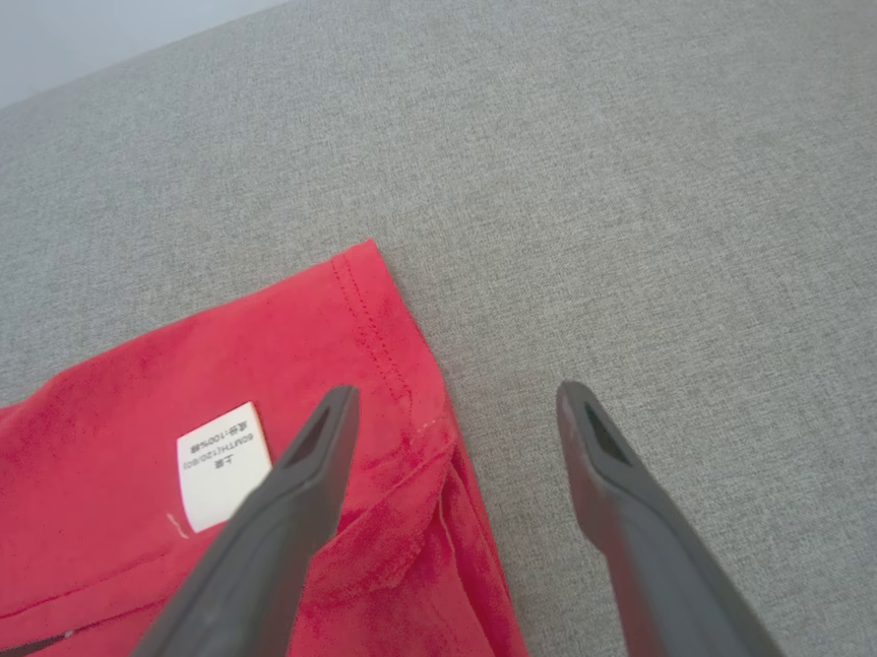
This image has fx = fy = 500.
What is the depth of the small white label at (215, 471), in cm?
16.8
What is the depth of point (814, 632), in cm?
14.2
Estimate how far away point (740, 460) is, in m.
0.159
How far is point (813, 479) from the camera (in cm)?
15.5
